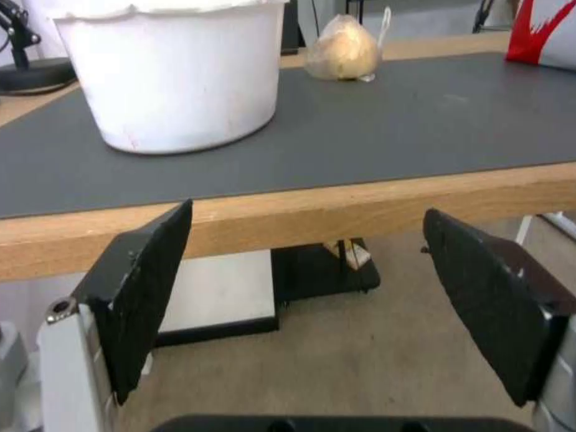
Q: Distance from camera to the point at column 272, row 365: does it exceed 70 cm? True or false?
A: True
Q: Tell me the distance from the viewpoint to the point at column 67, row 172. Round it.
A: 27 cm
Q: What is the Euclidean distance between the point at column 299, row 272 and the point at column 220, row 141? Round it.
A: 107 cm
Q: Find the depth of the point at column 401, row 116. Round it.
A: 33 cm
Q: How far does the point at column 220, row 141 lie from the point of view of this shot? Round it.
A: 29 cm
